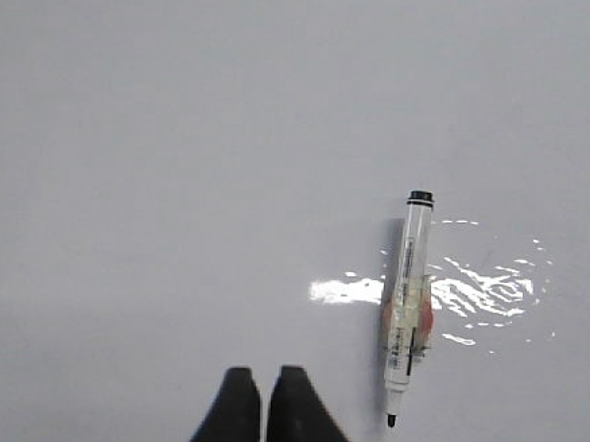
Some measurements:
(1) What distance is point (x=400, y=357) from the camera at?
Solution: about 38.2 cm
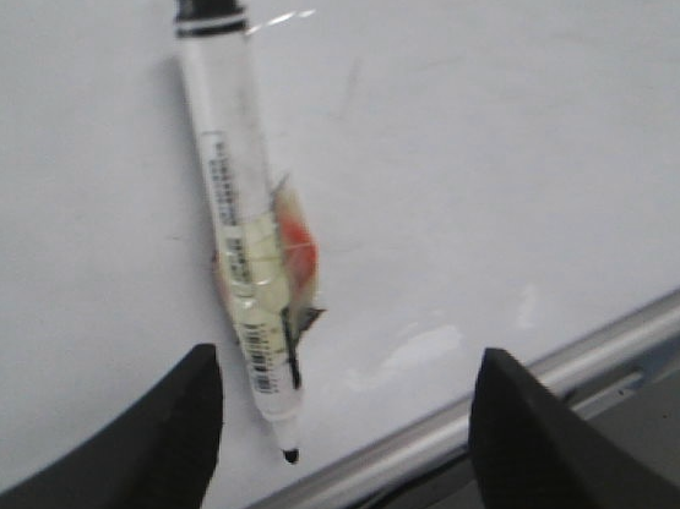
(2) What distance is point (x=646, y=15) from the camera at?
Solution: about 18.5 cm
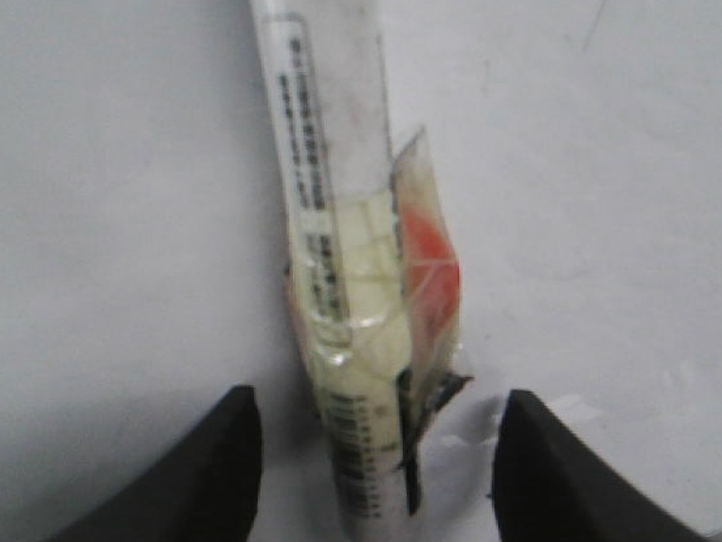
(3) What distance is point (x=721, y=413) from the camera at?
Solution: about 14.6 cm
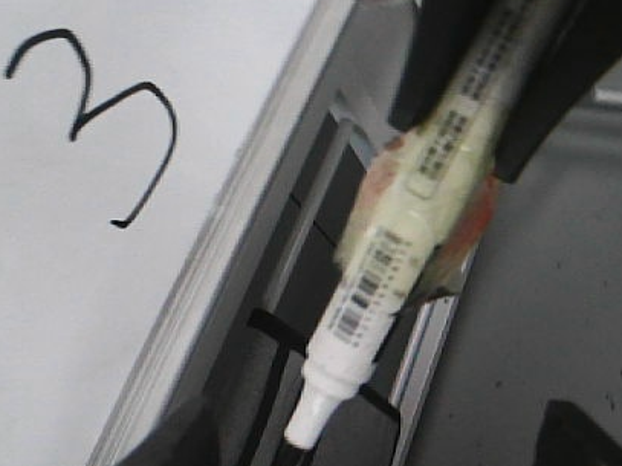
(4) What distance is point (x=595, y=150) from the camera at?
Solution: about 122.0 cm
